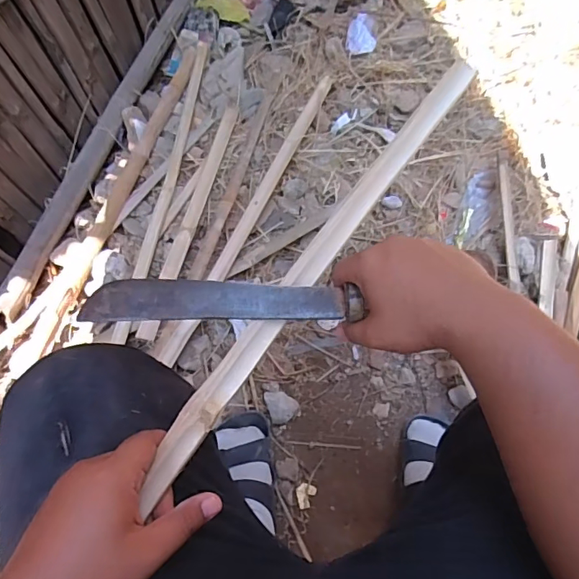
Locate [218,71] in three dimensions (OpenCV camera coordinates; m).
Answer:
(-0.158, -0.481, 1.112)

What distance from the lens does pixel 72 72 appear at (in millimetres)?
909

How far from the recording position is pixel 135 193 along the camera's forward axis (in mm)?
934

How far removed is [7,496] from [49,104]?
726 millimetres

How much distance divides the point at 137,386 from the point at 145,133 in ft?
2.352

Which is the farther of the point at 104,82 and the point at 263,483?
the point at 104,82

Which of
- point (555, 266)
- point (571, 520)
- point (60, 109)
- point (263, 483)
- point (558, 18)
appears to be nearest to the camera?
point (571, 520)

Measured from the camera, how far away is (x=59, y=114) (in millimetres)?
901

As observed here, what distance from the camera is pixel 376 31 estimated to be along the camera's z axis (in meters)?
1.089

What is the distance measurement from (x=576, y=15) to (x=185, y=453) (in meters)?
1.251

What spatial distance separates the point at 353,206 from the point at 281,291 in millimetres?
102

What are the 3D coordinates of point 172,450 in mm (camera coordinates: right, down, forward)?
(-88, 122, 359)

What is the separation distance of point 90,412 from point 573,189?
0.883m

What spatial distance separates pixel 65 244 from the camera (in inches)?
34.26

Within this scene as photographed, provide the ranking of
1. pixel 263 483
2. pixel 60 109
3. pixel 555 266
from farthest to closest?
1. pixel 60 109
2. pixel 555 266
3. pixel 263 483

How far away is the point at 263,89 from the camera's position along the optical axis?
1.057 meters

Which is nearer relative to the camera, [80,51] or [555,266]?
[555,266]

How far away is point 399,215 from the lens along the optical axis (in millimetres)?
918

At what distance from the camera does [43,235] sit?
2.791 ft

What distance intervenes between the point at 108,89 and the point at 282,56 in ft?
1.230

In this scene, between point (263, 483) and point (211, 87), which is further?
point (211, 87)

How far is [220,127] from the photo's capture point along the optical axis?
1.028 m

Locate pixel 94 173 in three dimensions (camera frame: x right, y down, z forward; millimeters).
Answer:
(-370, -218, 935)
